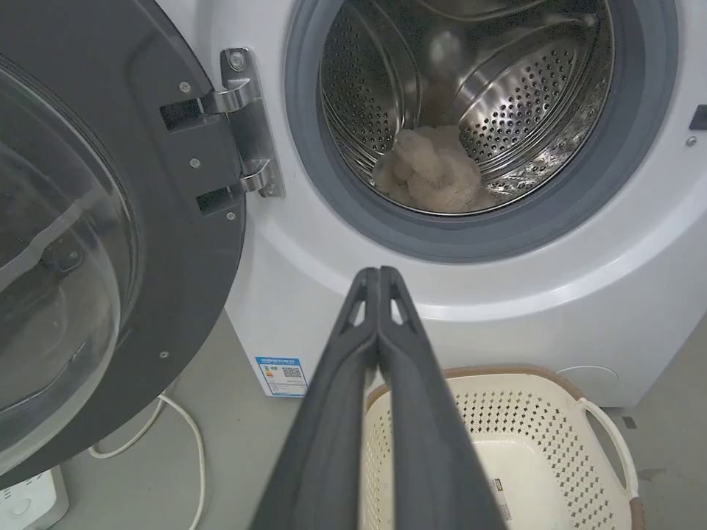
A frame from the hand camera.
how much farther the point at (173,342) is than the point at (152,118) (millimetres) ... 98
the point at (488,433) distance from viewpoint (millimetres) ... 539
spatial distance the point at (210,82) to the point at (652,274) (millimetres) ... 475
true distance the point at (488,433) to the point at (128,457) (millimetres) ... 584
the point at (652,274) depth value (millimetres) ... 357
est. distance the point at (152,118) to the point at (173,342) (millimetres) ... 209
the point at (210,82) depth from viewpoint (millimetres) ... 294
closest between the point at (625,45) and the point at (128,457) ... point at (625,45)
